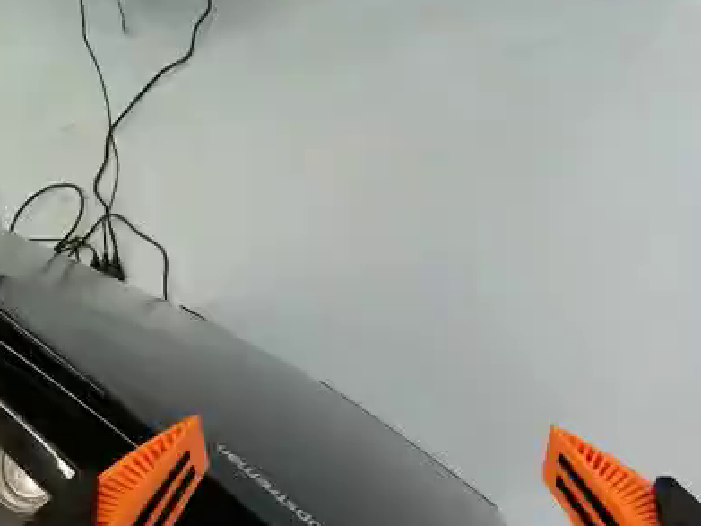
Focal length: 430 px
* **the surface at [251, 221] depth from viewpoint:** 45.9in
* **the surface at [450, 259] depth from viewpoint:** 39.7in
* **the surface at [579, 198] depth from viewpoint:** 39.2in
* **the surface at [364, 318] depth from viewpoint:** 39.4in
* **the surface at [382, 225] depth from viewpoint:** 42.4in
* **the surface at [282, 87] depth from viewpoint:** 51.0in
